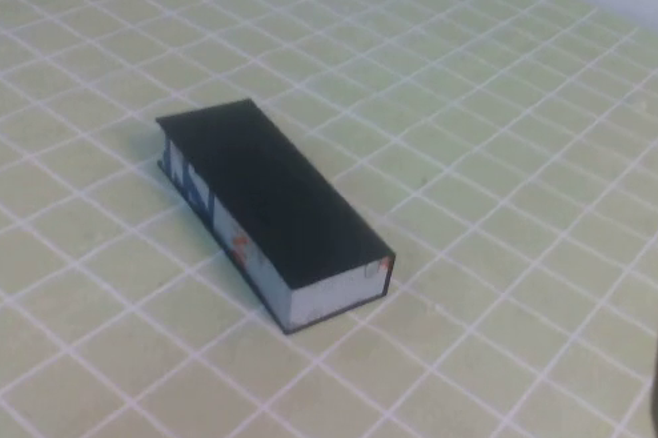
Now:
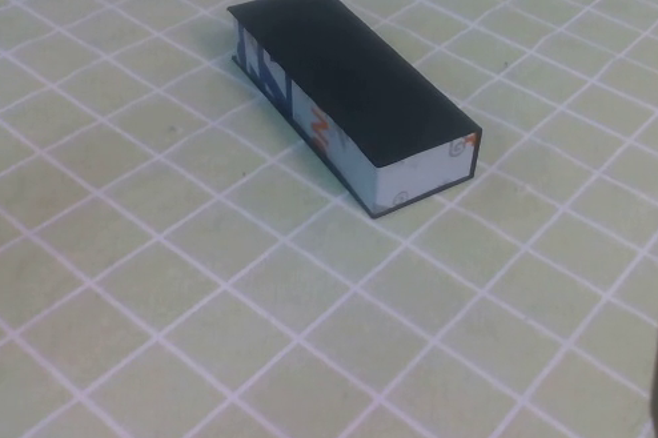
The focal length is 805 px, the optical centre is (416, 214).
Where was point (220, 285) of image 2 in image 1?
[126, 402]
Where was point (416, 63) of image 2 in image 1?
[338, 175]
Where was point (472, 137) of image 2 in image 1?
[386, 261]
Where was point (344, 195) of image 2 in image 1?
[259, 309]
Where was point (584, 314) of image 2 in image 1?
out of view
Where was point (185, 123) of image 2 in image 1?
[105, 228]
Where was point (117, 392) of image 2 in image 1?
out of view
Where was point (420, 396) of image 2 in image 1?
out of view
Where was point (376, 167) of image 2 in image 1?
[291, 288]
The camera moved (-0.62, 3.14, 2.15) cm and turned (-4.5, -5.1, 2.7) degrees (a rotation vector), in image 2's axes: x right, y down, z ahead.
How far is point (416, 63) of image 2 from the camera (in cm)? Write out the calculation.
Same point in image 1: (338, 175)
Lens distortion: small
Without the rotation = (338, 175) rotated by (4.5, 5.1, -2.7) degrees = (406, 114)
Shift in y = 114 − 63 = 51 px
Pixels from centre = 114 − 214 = -100 px
Depth = (focal length × move down − pixels from centre × move ahead) ÷ shift = (805 × 3.14 − (-100) × 2.15) ÷ 51 = (2527.7 − (-215)) ÷ 51 = 2742.7 ÷ 51 = 53.8 cm
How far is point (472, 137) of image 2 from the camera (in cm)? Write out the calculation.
Same point in image 1: (386, 261)
Lens distortion: small
Without the rotation = (386, 261) rotated by (4.5, 5.1, -2.7) degrees = (458, 197)
Shift in y = 197 − 137 = 60 px
Pixels from centre = 197 − 214 = -17 px
Depth = (focal length × move down − pixels from centre × move ahead) ÷ shift = (805 × 3.14 − (-17) × 2.15) ÷ 60 = (2527.7 − (-36.55)) ÷ 60 = 2564.25 ÷ 60 = 42.7 cm
